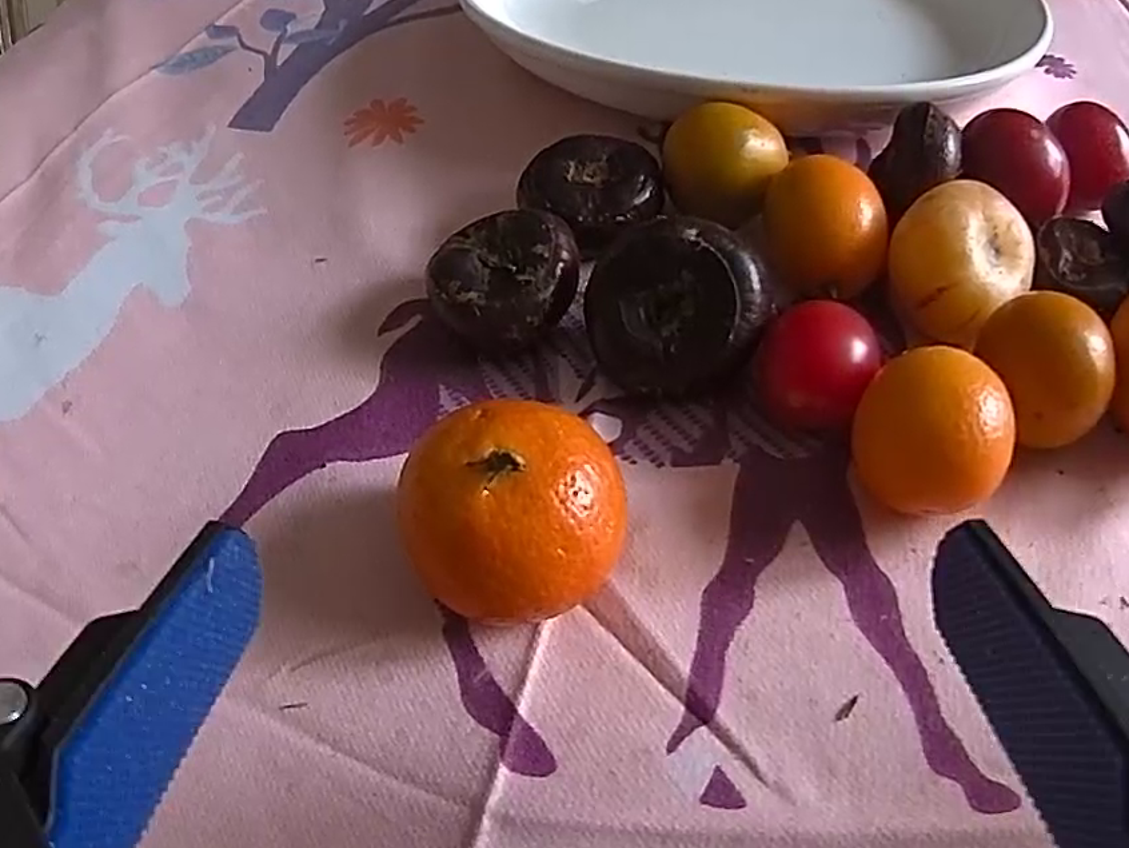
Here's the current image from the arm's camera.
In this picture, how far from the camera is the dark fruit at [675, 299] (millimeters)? About 192 millimeters.
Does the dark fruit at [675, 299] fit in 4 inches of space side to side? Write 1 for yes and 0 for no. 1
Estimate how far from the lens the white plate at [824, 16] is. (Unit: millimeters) 351 millimeters, roughly.
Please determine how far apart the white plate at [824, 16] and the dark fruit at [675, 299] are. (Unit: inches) Around 8.8 inches.
